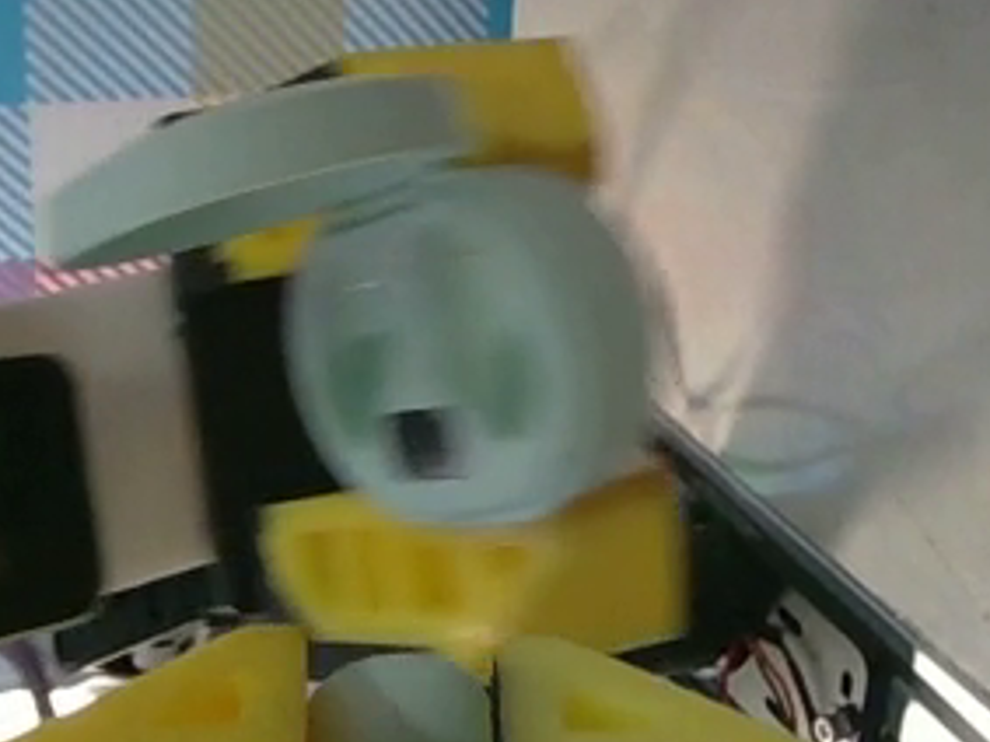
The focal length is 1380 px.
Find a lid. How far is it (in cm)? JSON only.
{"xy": [295, 152], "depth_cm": 13.3}
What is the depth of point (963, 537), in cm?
42.7
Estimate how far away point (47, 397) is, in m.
0.207
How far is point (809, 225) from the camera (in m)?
0.493
